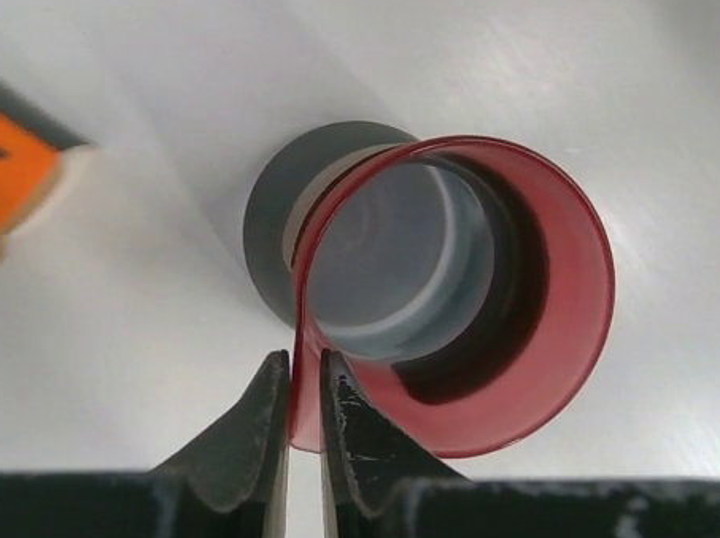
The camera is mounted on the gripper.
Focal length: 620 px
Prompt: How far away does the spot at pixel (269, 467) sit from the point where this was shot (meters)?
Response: 0.080

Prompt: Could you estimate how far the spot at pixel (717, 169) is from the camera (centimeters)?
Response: 28.5

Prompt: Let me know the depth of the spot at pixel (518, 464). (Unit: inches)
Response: 11.6

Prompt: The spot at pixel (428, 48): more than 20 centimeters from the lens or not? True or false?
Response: true

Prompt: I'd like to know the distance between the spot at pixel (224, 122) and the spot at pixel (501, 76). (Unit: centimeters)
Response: 11.4

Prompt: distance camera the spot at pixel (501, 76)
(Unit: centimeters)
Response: 26.1

